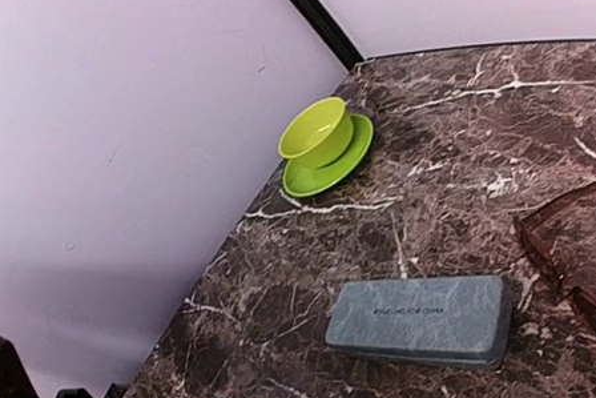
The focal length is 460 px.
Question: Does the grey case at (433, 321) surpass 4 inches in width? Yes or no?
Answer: no

